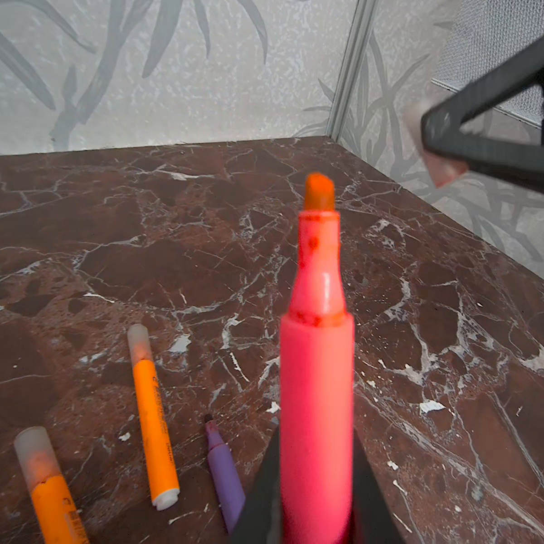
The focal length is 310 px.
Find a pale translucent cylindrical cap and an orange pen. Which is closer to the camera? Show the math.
Pale translucent cylindrical cap: at (36, 456), depth ≈ 18.5 cm
Orange pen: at (151, 412), depth ≈ 21.6 cm
Compare the depths: 18.5 < 21.6
Closer to the camera: pale translucent cylindrical cap
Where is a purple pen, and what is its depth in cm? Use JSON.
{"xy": [226, 480], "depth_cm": 20.0}
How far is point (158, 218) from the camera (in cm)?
39.0
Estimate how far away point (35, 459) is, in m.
0.183
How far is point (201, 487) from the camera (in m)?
0.205
